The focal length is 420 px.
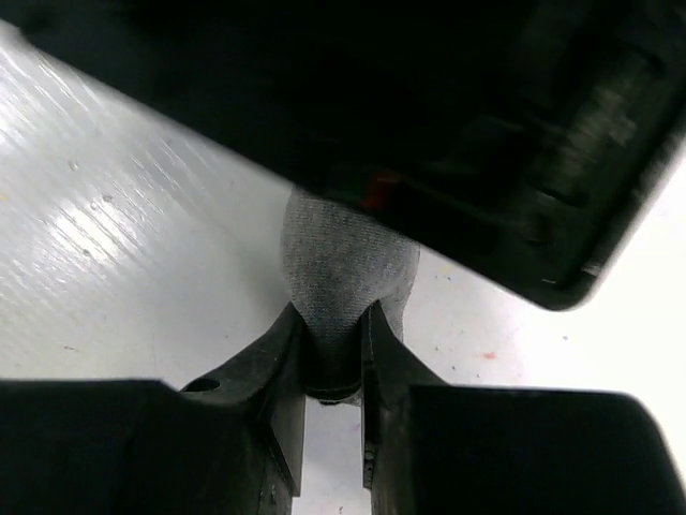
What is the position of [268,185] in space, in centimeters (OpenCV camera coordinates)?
(-3.0, -2.6, 15.4)

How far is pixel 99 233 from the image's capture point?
0.143 metres

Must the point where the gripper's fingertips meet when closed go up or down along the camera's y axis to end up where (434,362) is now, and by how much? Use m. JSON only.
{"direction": "down", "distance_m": 0.028}

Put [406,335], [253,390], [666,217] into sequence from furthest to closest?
[666,217] → [406,335] → [253,390]

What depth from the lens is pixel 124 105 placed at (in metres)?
0.139

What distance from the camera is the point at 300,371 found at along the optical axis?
94 mm

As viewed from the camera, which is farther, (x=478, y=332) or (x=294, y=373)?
(x=478, y=332)

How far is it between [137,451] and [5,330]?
14.7 cm

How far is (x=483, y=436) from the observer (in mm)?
31

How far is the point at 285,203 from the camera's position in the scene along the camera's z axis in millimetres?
157

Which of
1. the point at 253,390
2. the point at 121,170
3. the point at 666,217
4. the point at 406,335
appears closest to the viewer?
the point at 253,390

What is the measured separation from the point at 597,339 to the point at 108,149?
225mm

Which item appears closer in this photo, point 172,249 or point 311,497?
point 172,249

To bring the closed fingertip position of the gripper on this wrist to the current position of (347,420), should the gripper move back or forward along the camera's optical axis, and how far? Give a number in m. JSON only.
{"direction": "forward", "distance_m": 0.028}

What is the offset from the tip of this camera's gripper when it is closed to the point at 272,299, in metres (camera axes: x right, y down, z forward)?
(-0.025, -0.001, 0.012)

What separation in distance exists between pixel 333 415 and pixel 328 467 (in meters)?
0.024

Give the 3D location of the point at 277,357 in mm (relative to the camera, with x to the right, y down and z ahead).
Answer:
(-16, 22, 91)

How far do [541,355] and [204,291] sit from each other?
15.4 cm

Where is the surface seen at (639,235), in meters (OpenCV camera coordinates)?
(0.139, -0.010, 0.202)

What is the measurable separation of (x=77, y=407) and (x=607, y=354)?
0.762 feet

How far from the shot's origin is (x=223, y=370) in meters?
0.083

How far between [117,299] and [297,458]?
0.095 m

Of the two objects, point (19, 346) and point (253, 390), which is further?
point (19, 346)

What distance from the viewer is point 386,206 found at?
58mm

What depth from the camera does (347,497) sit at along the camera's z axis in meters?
0.183

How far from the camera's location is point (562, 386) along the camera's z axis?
20.5cm

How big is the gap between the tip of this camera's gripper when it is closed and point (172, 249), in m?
0.062
